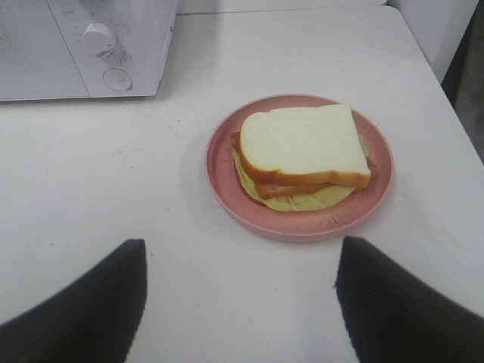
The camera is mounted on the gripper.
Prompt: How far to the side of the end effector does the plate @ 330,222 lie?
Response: Lining my fingers up with the plate takes a sideways move of 3.8 inches right.

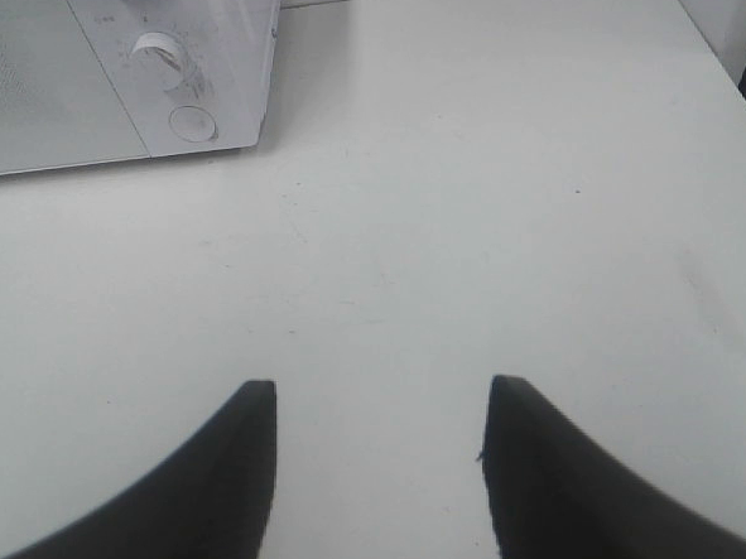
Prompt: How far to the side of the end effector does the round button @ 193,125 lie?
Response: Lining my fingers up with the round button @ 193,125 takes a sideways move of 5.5 inches left.

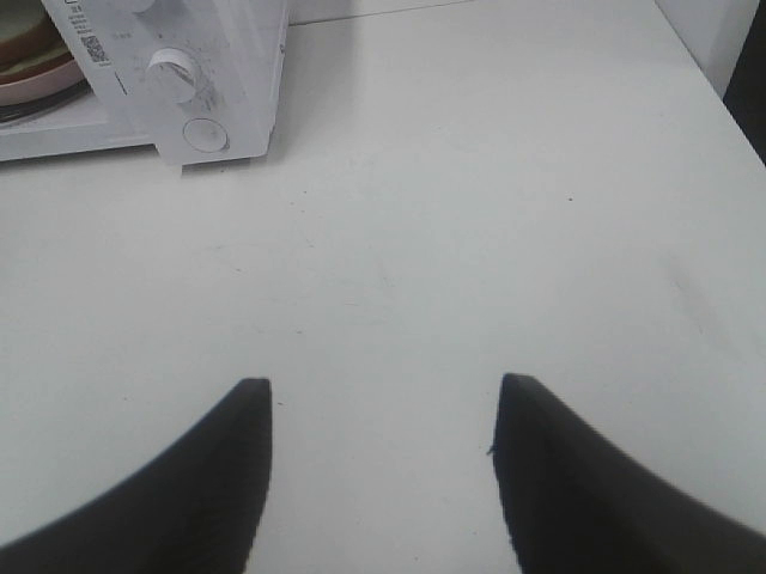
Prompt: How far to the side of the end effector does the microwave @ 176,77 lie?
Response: Lining my fingers up with the microwave takes a sideways move of 5.7 inches left.

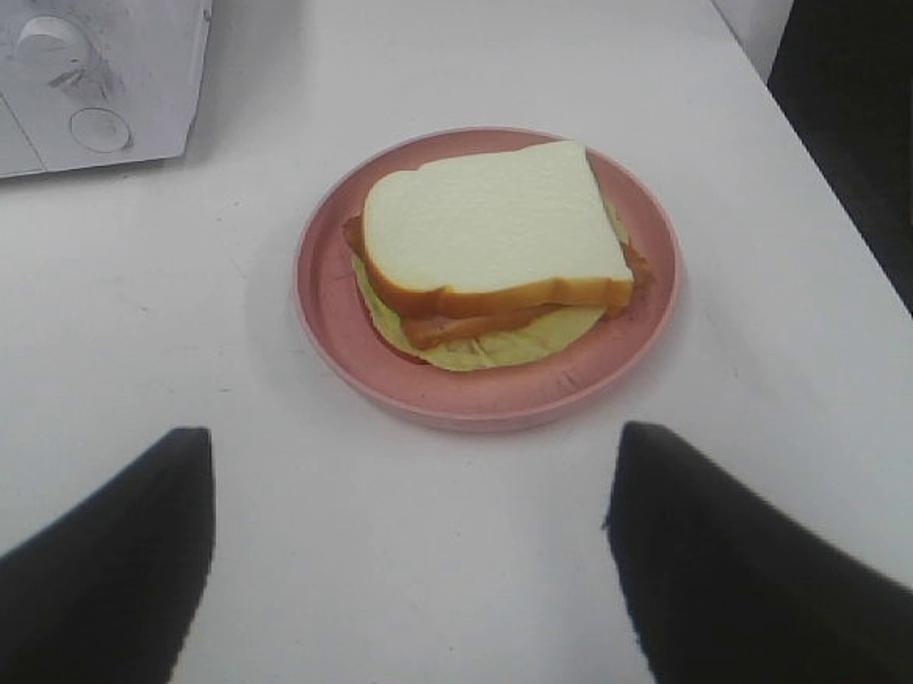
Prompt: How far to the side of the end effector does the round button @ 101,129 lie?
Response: Lining my fingers up with the round button @ 101,129 takes a sideways move of 7.4 inches left.

